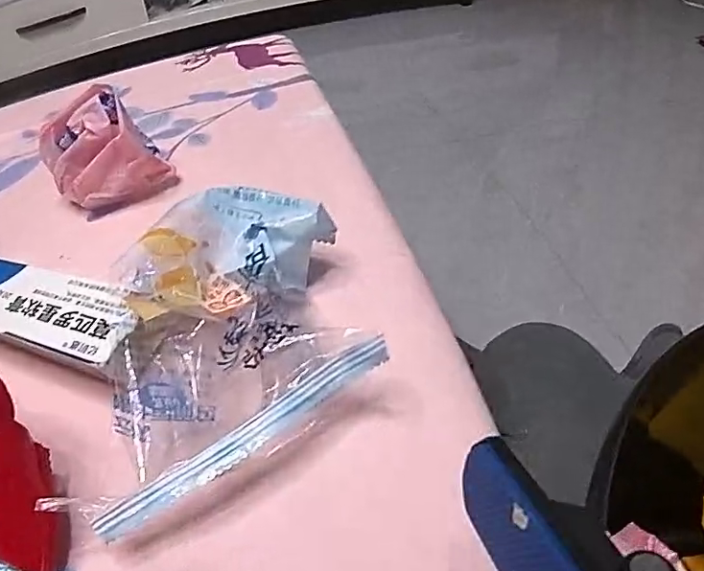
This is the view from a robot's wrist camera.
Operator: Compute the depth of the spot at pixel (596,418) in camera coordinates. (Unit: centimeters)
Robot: 35.8 cm, roughly.
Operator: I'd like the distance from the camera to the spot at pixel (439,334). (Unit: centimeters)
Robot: About 22.2 cm.
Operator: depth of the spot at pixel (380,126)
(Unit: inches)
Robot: Estimated at 47.6 in.
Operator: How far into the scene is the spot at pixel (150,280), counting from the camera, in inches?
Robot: 8.2 in.
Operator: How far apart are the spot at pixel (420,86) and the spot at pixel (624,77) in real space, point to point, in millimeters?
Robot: About 548 mm.
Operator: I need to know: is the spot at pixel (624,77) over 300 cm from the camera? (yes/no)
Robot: no
